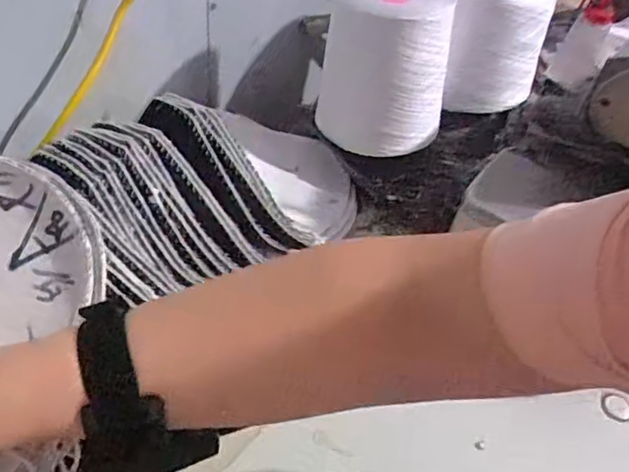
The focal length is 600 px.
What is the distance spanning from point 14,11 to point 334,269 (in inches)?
20.19

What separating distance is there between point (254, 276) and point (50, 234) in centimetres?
13.0

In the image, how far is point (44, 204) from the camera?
33.1cm

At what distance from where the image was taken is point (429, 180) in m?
0.691

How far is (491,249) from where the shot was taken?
0.904ft

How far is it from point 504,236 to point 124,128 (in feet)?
1.082

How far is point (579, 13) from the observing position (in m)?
0.850

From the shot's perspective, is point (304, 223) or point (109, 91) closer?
point (304, 223)

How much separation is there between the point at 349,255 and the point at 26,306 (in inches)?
7.29

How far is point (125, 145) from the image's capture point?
1.526 feet

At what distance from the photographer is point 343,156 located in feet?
2.227

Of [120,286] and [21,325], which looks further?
[120,286]

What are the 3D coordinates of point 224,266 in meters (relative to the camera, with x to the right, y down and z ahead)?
(-0.073, 0.025, 0.487)

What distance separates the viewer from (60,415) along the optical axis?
260 millimetres

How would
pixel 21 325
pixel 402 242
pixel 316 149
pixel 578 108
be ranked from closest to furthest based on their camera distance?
pixel 402 242
pixel 21 325
pixel 578 108
pixel 316 149

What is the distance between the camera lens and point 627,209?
9.93 inches

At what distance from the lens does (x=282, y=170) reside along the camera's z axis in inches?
26.51

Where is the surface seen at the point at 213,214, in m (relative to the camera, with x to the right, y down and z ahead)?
(-0.081, -0.018, 0.479)

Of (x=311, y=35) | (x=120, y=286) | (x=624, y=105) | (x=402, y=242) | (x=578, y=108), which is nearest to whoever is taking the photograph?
(x=402, y=242)

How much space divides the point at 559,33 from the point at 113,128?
66.5 cm

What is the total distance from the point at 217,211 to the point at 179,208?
0.033 meters

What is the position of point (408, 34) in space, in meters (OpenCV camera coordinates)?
(0.089, -0.190, 0.570)

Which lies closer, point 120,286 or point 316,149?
point 120,286
